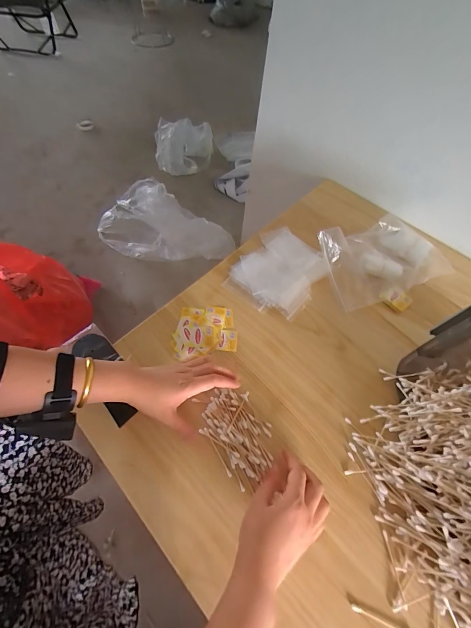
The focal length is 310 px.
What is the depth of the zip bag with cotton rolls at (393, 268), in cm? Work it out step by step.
Edge pixels: (334, 287), (441, 252)
Actual size ≈ 23.0 cm
Apparent size = √((441 - 334)² + (287 - 252)²) = 113 px
Depth = focal length × actual size / apparent size = 310 × 23.0 / 113 = 63.1 cm
